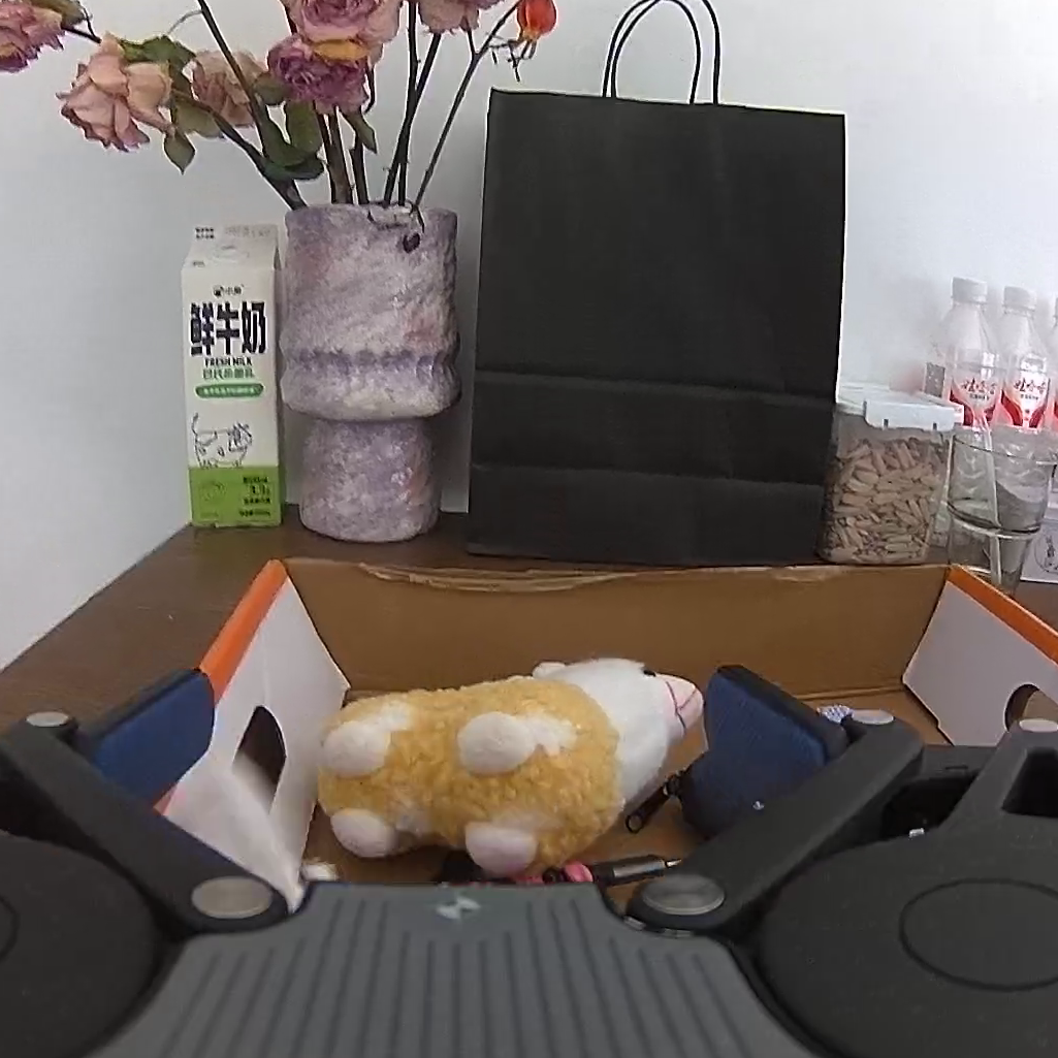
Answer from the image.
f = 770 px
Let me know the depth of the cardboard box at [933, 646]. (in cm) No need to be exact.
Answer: About 32 cm.
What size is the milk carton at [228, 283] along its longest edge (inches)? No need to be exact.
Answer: About 9 in.
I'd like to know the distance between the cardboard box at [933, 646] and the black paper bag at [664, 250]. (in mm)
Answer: About 303 mm.
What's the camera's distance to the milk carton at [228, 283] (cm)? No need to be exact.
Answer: About 54 cm.
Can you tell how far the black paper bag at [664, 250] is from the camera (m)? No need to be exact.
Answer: About 0.49 m.
